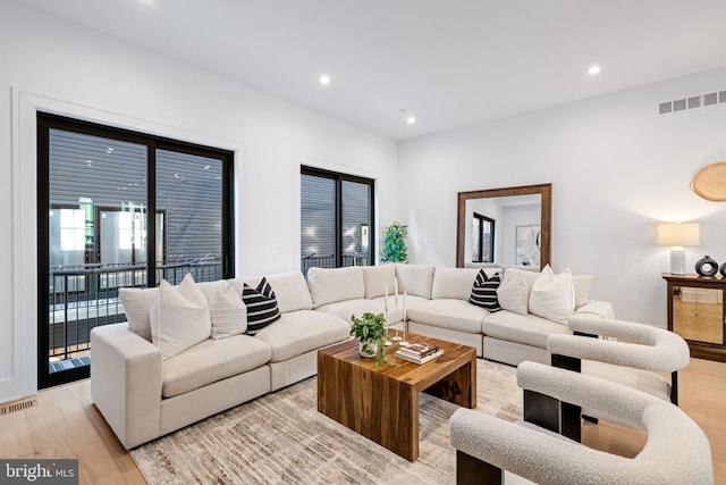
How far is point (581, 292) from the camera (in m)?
3.410
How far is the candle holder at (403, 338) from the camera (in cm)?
268.3
